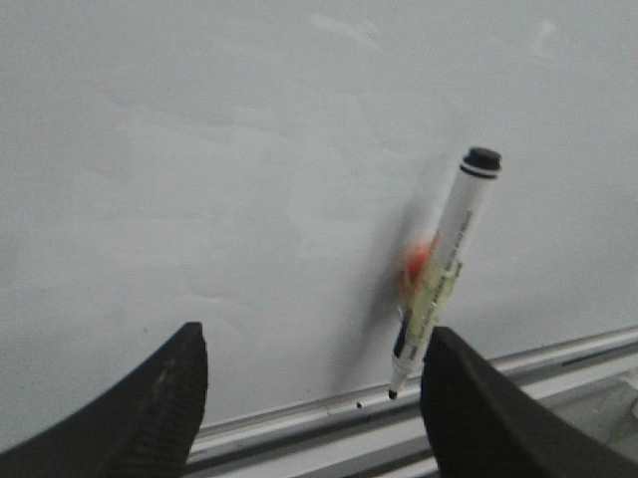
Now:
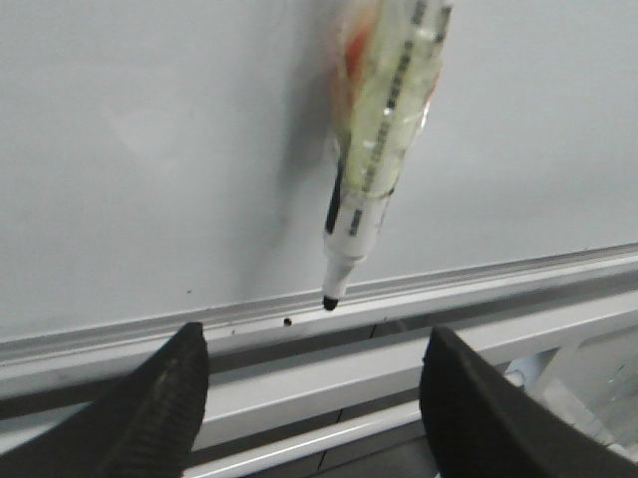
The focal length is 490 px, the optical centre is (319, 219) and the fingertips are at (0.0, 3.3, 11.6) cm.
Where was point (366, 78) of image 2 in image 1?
[421, 288]
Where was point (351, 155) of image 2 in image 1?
[412, 321]
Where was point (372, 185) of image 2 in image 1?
[423, 335]
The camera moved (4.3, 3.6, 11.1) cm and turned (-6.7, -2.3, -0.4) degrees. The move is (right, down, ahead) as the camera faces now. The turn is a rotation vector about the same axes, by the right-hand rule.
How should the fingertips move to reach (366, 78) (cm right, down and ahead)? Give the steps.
Match in image 1: (421, 288)
Lens distortion: small
Without the rotation = (421, 288) rotated by (6.7, 2.3, 0.4) degrees = (440, 231)
Disparity in y = 231 - 78 = 153 px
Pixels from centre = 231 - 219 = 12 px
Depth = (focal length × move down - pixels from centre × move ahead) / disparity = (490 × 3.6 - 12 × 11.1) / 153 = (1764 - 133.2) / 153 = 1630.8 / 153 = 10.7 cm
Right of the camera = (x - centre x) × depth / focal length = (366 - 319) × 10.7 / 490 = 1.0 cm
Down from the camera = (y - centre y) × depth / focal length = (78 - 219) × 10.7 / 490 = -3.1 cm
Offset = (right, down, depth) - fingertips = (1.0, -3.1, 10.7) - (0.0, 3.3, 11.6) = (1.0, -6.4, -0.9) cm
If I closed now, would that point be between the fingertips? no
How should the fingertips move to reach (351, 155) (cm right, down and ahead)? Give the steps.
Match in image 1: (412, 321)
Lens distortion: small
Without the rotation = (412, 321) rotated by (6.7, 2.3, 0.4) degrees = (430, 264)
Disparity in y = 264 - 155 = 109 px
Pixels from centre = 264 - 219 = 45 px
Depth = (focal length × move down - pixels from centre × move ahead) / disparity = (490 × 3.6 - 45 × 11.1) / 109 = (1764 - 499.5) / 109 = 1264.5 / 109 = 11.6 cm
Right of the camera = (x - centre x) × depth / focal length = (351 - 319) × 11.6 / 490 = 0.8 cm
Down from the camera = (y - centre y) × depth / focal length = (155 - 219) × 11.6 / 490 = -1.5 cm
Offset = (right, down, depth) - fingertips = (0.8, -1.5, 11.6) - (0.0, 3.3, 11.6) = (0.8, -4.8, 0.0) cm
If I closed now, would that point be between the fingertips? no
